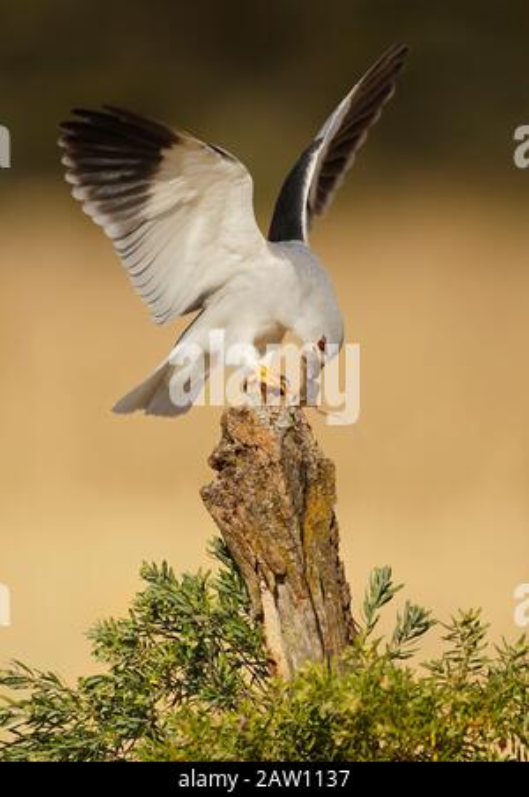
(1) Looking at this photo, is the weathered wood or the white bird farther from where the picture was taken?
Solution: the white bird
(2) Checking: how far is the spot at pixel column 253, row 589 from my camera right now?
Solution: 2.14 m
(3) Which is at less depth: the spot at pixel column 219, row 240 or the spot at pixel column 318, row 554?
Solution: the spot at pixel column 318, row 554
(4) How distant is the weathered wood @ column 283, row 531 from the white bird @ column 219, row 230?
Solution: 0.68 m
(5) Can you tell if the spot at pixel column 223, row 337 is more than 4 m away from the camera? Return a boolean.
Solution: false
